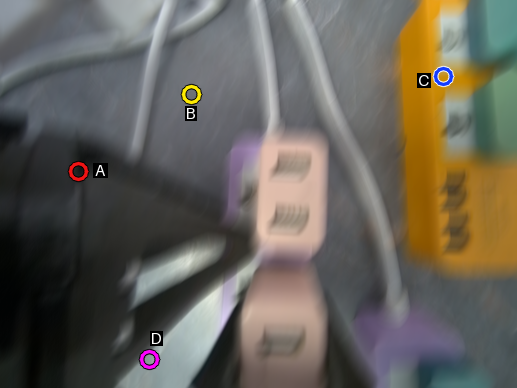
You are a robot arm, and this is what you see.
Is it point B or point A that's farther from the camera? Point B.
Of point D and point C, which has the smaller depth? Point C.
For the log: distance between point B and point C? 16.6cm.
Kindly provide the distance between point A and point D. 14.7cm.
